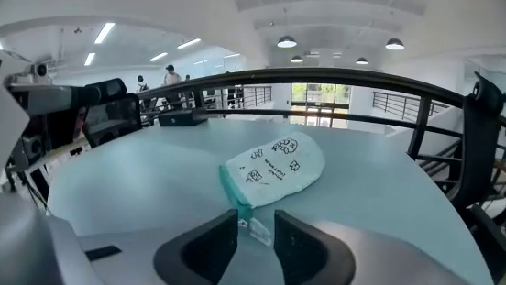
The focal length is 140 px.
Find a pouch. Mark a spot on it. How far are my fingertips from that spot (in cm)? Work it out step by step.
Where the fingertips would meet: pixel (246, 207), depth: about 10.7 cm
Pouch: pixel (272, 168), depth: about 24.6 cm
Ahead = object depth - fingertip depth = 24.6 - 10.7 = 13.9 cm
Right of the fingertips: about 3.9 cm
Down from the fingertips: about -0.6 cm
Straight-line distance = sqrt(ahead^2 + right^2 + down^2) = sqrt(13.9^2 + 3.9^2 + (-0.6)^2) = 14.4 cm
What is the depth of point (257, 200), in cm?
20.8
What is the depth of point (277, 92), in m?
7.698
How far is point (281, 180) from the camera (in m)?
0.232
